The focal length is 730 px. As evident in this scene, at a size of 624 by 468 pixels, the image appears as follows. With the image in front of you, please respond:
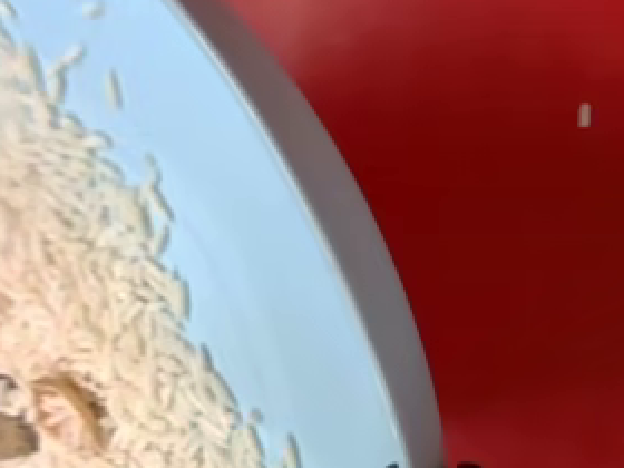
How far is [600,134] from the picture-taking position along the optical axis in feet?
0.59

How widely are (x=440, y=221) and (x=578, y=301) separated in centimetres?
4.4

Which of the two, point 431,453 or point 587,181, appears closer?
point 431,453

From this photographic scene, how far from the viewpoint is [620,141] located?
179 mm

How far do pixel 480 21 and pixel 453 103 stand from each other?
23 millimetres

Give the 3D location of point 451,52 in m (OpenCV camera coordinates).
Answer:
(0.038, -0.050, 0.195)

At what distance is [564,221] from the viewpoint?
0.617 feet

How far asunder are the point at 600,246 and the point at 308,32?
102 mm

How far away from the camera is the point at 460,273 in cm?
20.1

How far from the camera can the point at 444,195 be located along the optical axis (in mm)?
200

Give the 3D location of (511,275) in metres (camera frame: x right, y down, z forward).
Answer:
(0.056, 0.011, 0.196)

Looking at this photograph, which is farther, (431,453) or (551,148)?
(551,148)

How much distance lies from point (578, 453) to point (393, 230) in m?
0.08

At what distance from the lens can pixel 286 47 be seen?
0.21 metres

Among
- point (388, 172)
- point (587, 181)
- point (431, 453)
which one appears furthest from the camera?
point (388, 172)

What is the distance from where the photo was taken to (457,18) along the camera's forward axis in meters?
0.19

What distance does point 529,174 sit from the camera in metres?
0.19
